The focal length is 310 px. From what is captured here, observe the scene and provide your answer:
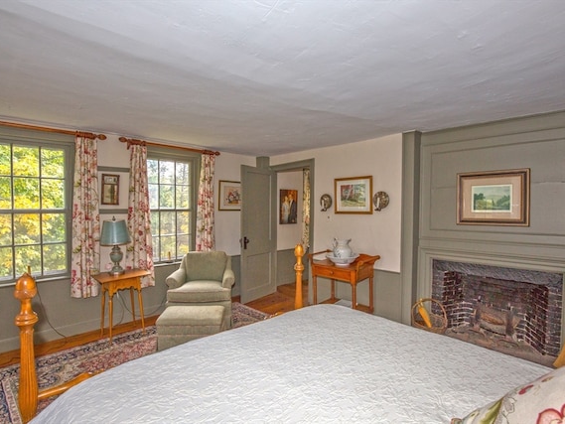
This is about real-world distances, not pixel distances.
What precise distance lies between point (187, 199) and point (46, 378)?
8.72 feet

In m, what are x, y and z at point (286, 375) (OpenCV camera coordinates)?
(0.02, 0.70, 1.31)

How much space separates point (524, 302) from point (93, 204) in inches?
190

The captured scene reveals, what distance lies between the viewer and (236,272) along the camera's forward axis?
16.9 feet

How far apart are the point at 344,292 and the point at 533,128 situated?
2821 millimetres

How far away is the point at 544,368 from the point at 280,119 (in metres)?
2.63

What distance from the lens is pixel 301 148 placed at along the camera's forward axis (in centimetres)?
461

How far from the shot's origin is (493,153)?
317 centimetres

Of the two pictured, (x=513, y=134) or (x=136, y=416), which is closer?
(x=136, y=416)

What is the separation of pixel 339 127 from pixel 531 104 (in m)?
1.67

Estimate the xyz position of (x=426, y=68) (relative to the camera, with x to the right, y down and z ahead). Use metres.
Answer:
(0.89, -0.89, 1.92)

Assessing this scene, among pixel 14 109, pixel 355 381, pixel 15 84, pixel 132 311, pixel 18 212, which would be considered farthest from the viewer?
pixel 132 311

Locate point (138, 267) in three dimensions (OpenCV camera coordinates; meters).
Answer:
(-1.86, 0.72, 3.95)

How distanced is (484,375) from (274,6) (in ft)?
5.99

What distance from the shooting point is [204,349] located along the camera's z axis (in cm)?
157

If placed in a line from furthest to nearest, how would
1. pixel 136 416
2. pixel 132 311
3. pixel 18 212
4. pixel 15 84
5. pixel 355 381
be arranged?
pixel 132 311, pixel 18 212, pixel 15 84, pixel 355 381, pixel 136 416

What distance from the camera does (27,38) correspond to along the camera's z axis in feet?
5.14

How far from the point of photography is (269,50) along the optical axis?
5.54 ft

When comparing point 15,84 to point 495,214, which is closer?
point 15,84

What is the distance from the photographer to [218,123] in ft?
10.6

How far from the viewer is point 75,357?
118 inches

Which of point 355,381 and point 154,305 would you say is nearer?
point 355,381

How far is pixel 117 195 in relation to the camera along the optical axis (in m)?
3.91
